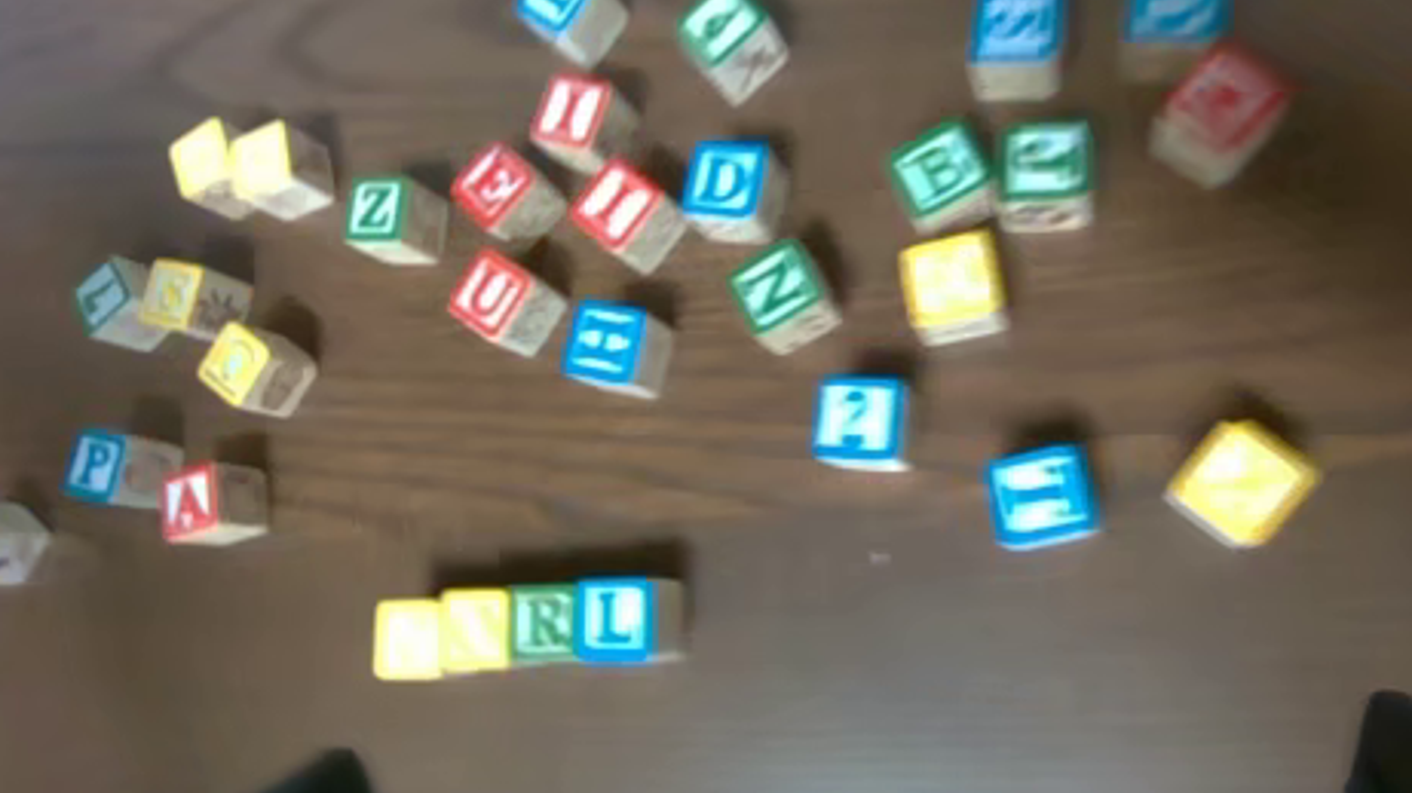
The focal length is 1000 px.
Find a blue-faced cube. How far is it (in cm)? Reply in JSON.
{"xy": [1042, 506], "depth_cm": 33.5}
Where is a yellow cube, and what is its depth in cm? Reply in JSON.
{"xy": [1248, 479], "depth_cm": 32.0}
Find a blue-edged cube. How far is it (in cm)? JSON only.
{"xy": [859, 402], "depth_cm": 35.7}
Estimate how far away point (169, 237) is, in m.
0.498
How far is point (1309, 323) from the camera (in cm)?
35.2
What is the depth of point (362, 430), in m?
0.448
